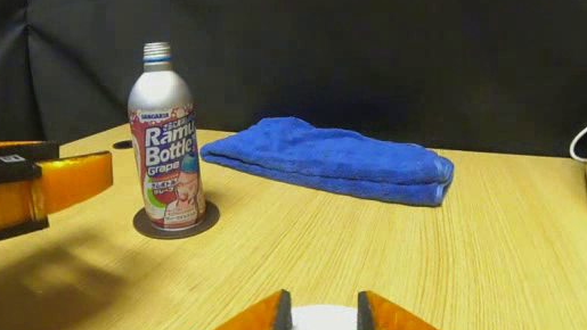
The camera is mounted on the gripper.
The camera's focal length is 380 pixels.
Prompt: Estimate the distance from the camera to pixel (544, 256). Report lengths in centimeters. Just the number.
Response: 25.7

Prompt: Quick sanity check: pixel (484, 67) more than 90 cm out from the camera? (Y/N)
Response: N

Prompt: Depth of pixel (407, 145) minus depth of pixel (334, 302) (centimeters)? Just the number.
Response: 26.8

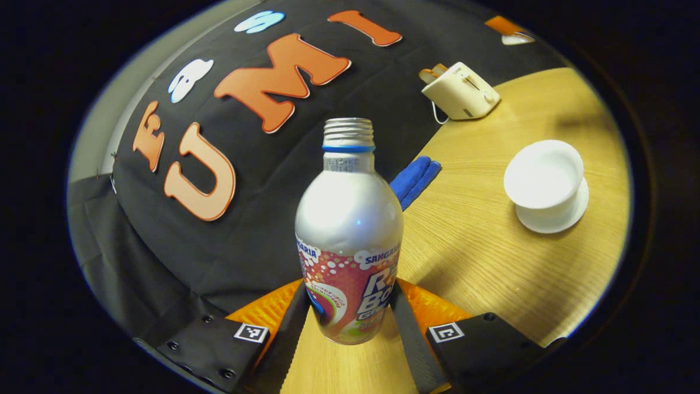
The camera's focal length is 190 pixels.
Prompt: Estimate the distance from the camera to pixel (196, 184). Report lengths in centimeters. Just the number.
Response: 41.2

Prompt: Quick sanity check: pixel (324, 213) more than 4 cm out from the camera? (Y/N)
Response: Y

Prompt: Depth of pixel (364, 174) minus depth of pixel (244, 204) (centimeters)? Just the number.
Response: -36.4

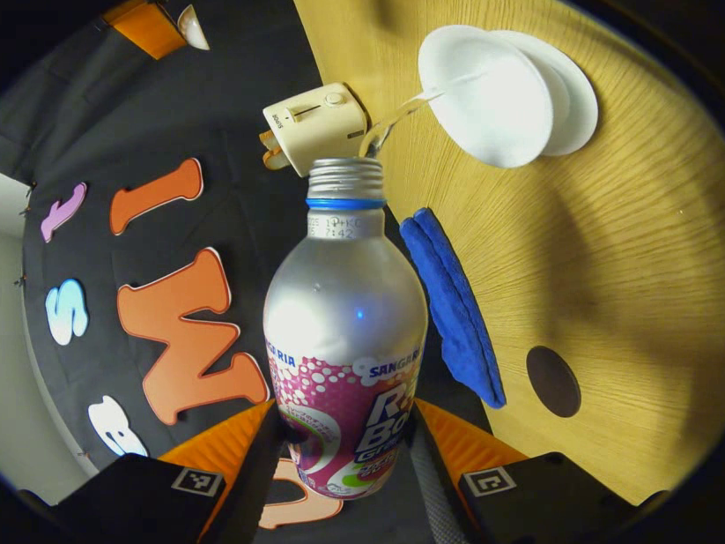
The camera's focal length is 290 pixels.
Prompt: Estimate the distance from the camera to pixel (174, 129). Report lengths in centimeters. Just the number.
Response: 46.8

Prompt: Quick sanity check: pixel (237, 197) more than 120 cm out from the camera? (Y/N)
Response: N

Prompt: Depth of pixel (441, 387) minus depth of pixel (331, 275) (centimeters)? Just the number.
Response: 37.3

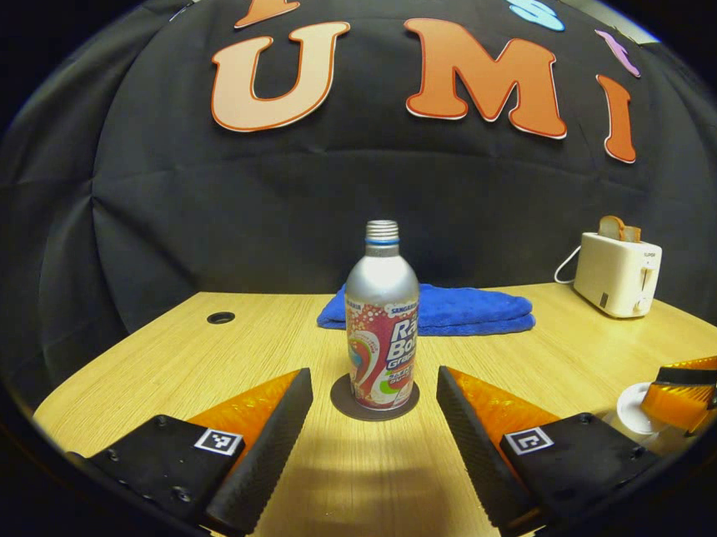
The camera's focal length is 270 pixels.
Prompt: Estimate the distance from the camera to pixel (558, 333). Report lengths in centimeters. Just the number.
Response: 33.7

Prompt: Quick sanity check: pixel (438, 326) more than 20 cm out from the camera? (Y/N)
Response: Y

